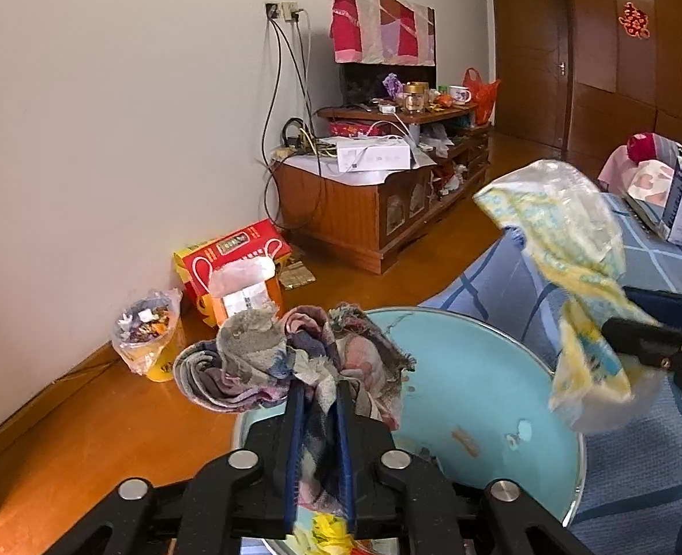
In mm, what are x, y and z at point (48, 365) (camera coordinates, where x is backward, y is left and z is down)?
(-841, 945, 268)

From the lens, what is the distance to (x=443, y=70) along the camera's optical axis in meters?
2.430

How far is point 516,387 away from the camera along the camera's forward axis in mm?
246

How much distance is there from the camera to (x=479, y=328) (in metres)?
0.264

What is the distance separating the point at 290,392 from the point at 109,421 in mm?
1059

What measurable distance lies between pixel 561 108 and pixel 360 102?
2892 millimetres

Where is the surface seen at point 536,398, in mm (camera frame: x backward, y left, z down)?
(-226, -148, 87)

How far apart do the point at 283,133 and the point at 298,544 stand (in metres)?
1.429

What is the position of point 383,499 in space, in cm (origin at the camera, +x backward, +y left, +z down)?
(-6.5, -1.0, 4.7)

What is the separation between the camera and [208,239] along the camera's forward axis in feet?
4.151

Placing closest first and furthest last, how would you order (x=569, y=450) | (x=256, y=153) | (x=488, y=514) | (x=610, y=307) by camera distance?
(x=488, y=514) → (x=610, y=307) → (x=569, y=450) → (x=256, y=153)

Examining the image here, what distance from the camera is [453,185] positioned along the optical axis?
5.780 ft

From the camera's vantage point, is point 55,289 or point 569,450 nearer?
point 569,450

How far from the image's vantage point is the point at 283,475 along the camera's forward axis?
71 mm

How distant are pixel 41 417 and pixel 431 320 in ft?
4.125

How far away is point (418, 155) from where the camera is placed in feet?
4.181

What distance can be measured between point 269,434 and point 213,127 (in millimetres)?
1262

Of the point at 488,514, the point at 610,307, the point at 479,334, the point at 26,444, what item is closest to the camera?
the point at 488,514

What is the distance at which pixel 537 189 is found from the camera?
0.516ft

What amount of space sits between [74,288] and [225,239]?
53.2 cm

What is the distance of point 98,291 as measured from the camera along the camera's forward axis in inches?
37.69

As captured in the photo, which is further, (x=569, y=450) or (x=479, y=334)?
(x=479, y=334)

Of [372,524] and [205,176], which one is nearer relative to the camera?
[372,524]
